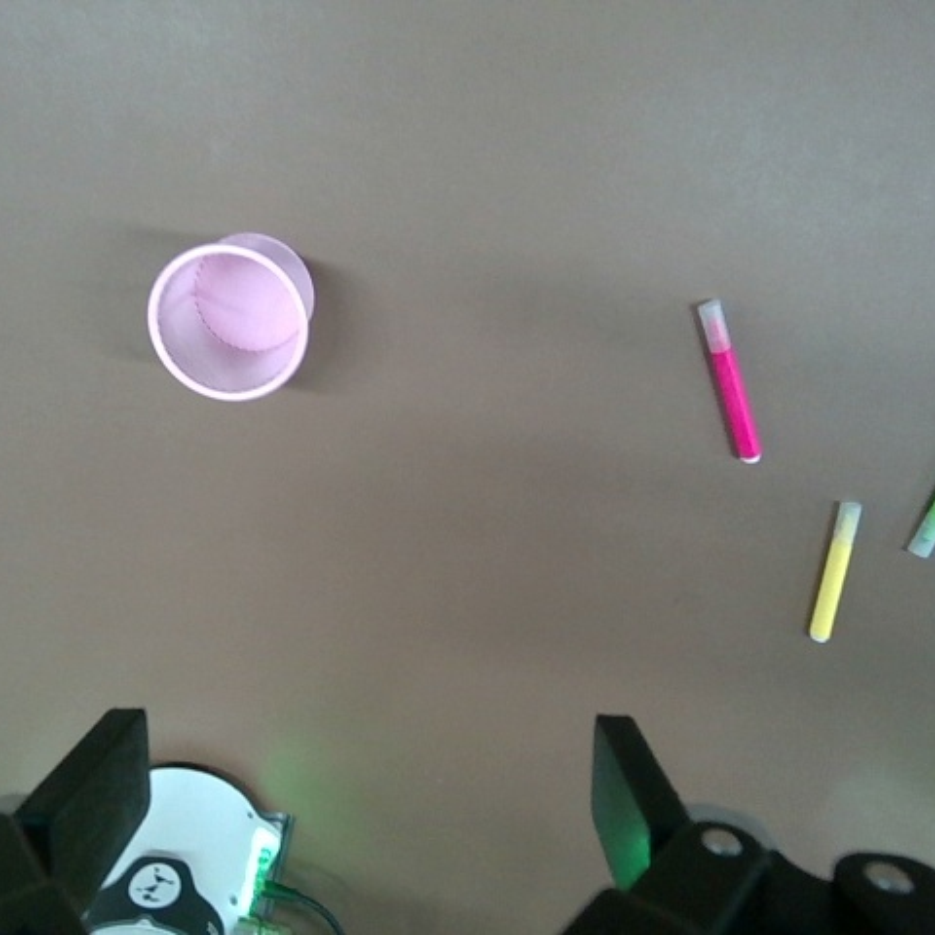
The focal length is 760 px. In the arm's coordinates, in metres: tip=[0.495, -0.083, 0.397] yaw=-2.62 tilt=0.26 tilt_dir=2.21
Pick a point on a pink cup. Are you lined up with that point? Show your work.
Pink cup: at (230, 318)
Spot straight below the gripper: (385, 374)
Error right in the picture ≈ -0.105 m
Error up in the picture ≈ 0.044 m
Picture right, in the arm's axes = (cos(yaw), sin(yaw)) = (cos(-2.62), sin(-2.62)) = (-0.867, -0.498)
Picture up, in the arm's axes = (-sin(yaw), cos(yaw)) = (0.498, -0.867)
Move = error right × picture right + error up × picture up = -0.105 × (-0.867, -0.498) + 0.044 × (0.498, -0.867) = (0.113, 0.014) m
Goal = tip + move = (0.495, -0.083) + (0.113, 0.014) = (0.608, -0.069) m
Distance to move = √(0.113² + 0.014²) = 0.114 m
Lined up (within 0.02 m)? 0.114 ≥ 0.02, so no
